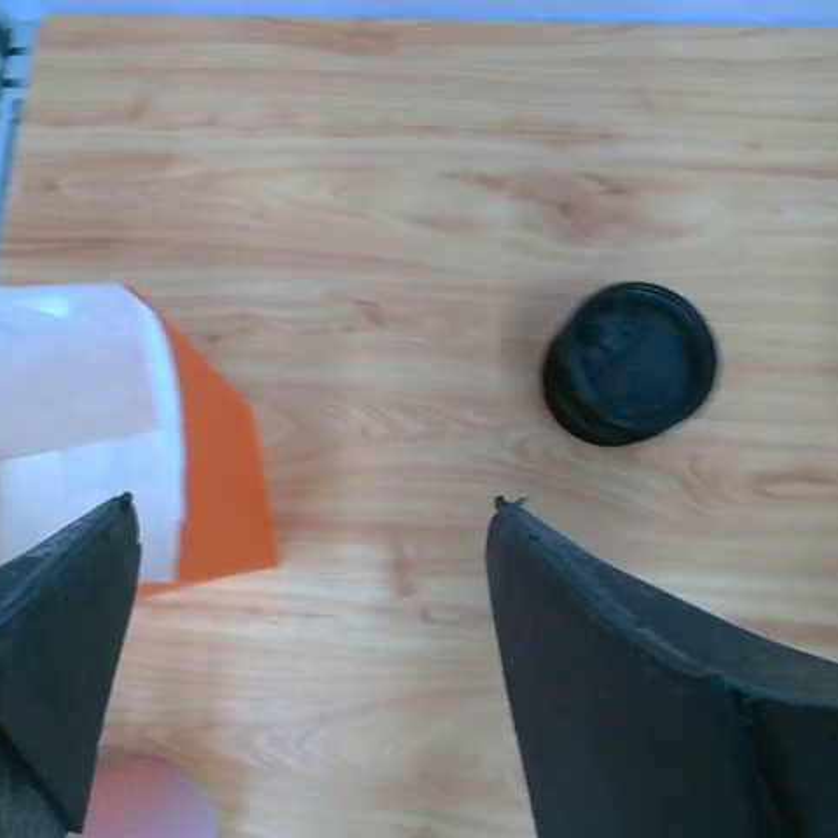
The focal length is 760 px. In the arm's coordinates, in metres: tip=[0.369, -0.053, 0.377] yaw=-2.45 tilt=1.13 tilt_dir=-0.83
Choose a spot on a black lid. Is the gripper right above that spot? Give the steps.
Black lid: at (631, 353)
Spot straight below the gripper: (365, 579)
Offset right in the picture ≈ 0.162 m
Offset up in the picture ≈ 0.132 m
Picture right, in the arm's axes = (cos(yaw), sin(yaw)) = (cos(-2.45), sin(-2.45)) = (-0.770, -0.638)
Picture up, in the arm's axes = (-sin(yaw), cos(yaw)) = (0.638, -0.770)
Move = offset right * picture right + offset up * picture up = 0.162 * (-0.770, -0.638) + 0.132 * (0.638, -0.770) = (-0.041, -0.205) m
New position = tip + move = (0.369, -0.053) + (-0.041, -0.205) = (0.328, -0.258) m
Length of the move = sqrt((-0.041)^2 + (-0.205)^2) = 0.209 m
Lined up (within 0.02 m)? 0.209 >= 0.02, so no
